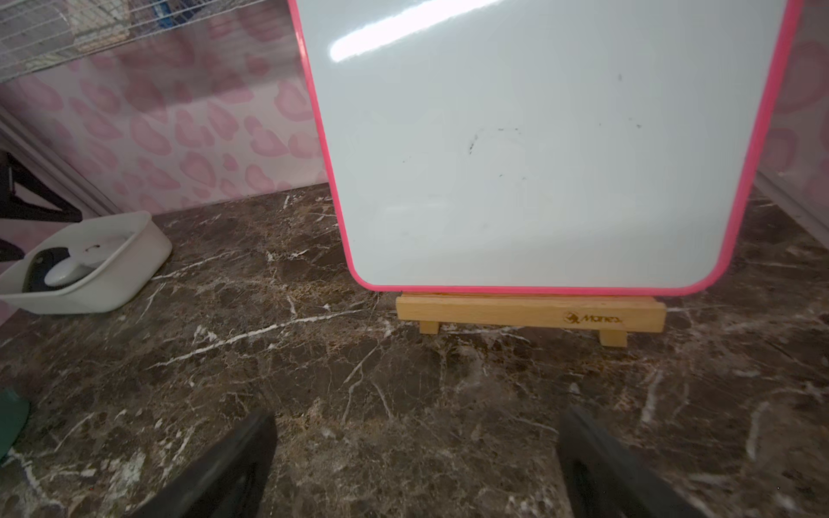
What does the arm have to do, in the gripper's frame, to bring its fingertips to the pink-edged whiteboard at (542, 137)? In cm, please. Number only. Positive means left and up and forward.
-8.5, 7.0, 14.4
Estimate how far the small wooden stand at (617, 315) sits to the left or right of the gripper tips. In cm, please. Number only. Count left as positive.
-14.2
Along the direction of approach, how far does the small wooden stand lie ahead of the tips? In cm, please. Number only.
10.2
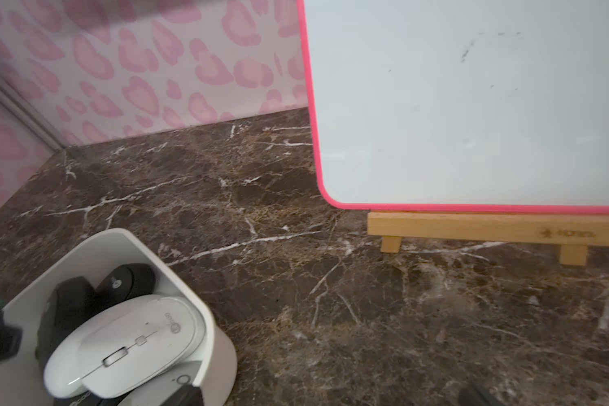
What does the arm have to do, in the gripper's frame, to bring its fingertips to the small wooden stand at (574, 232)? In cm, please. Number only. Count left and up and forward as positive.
-18.3, 0.5, 12.4
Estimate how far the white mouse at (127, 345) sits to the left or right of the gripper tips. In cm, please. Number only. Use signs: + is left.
17.1
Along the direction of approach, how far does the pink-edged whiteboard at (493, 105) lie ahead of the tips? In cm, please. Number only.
15.8
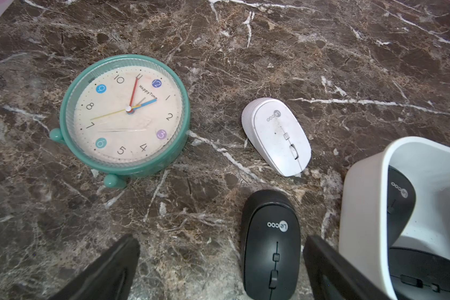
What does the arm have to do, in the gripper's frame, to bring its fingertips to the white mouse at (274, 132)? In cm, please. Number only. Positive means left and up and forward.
-6.0, 0.4, 12.4
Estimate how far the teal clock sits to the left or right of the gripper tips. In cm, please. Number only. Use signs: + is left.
10.0
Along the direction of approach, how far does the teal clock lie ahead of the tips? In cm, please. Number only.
11.4
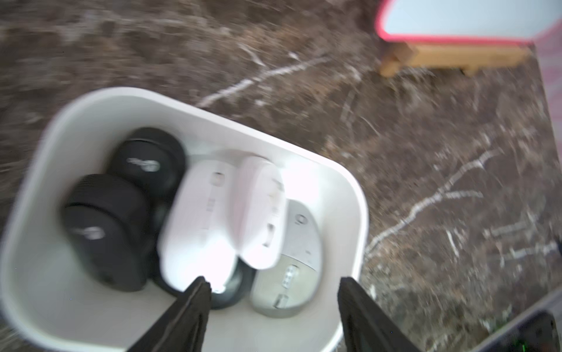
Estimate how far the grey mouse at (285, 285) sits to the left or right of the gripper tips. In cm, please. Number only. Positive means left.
-1.1
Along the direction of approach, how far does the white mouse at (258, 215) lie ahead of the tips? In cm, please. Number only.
6.8
